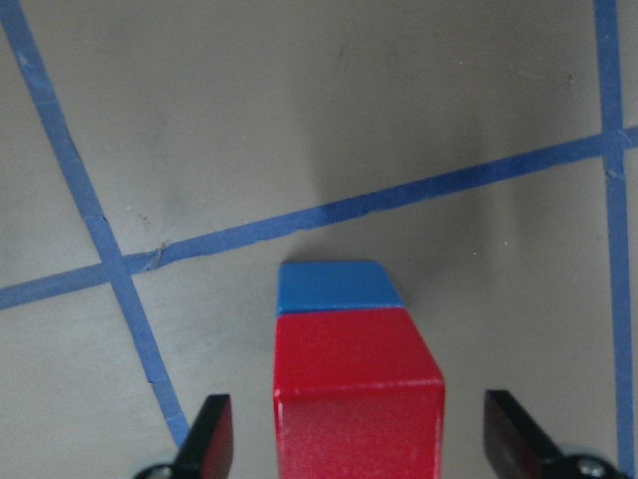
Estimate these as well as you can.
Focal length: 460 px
From the lens, point x=358, y=263 is about 0.217 m away.
Between point x=304, y=273 and point x=358, y=263, the distance is 0.027 m.
Out of point x=302, y=222 and point x=436, y=442, closest to the camera is point x=436, y=442.
